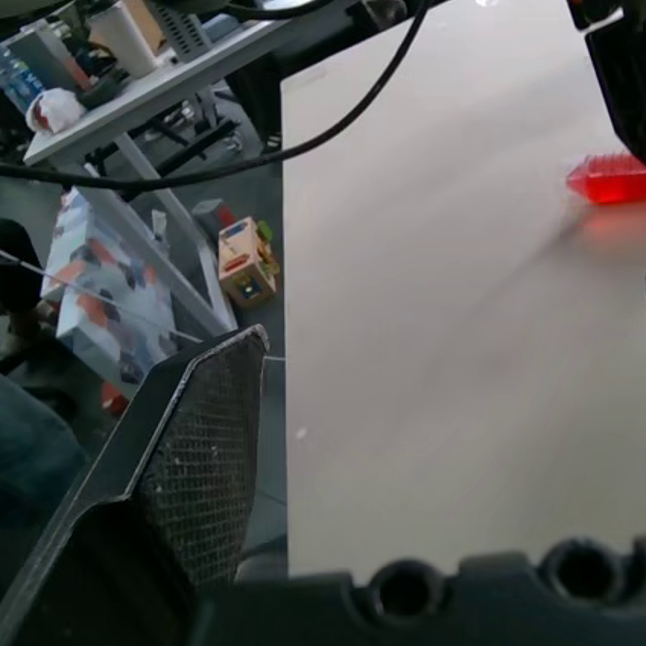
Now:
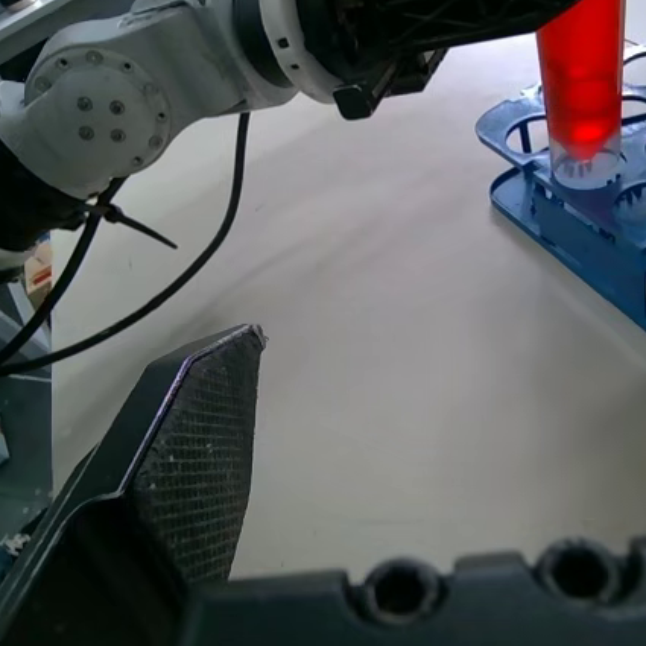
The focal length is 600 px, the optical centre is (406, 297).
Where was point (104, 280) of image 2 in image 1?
[336, 283]
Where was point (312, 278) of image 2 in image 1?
[559, 308]
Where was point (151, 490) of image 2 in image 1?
on the gripper
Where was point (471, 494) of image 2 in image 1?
out of view
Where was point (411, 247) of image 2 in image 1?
out of view
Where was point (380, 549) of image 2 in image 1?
out of view
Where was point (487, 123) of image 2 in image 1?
out of view
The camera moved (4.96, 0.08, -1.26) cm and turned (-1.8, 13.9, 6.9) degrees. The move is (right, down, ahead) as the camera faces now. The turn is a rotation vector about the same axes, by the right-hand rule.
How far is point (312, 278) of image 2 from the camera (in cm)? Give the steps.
In image 1: (559, 308)
Lens distortion: small
With the camera's turn undone = (559, 308) rotated by (1.8, -13.9, -6.9) degrees = (410, 280)
Shift in x = 410 − 312 = 98 px
Pixels from centre = 410 − 406 = 4 px
Depth = (focal length × move right − pixels from centre × move ahead) / shift = (600 × 4.96 − 4 × (-1.26)) / 98 = (2976 − (-5.04)) / 98 = 2981.04 / 98 = 30.4 cm
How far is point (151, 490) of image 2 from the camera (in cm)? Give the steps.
In image 1: it moves with the camera, so can't triangulate
Depth ≈ 6.4 cm
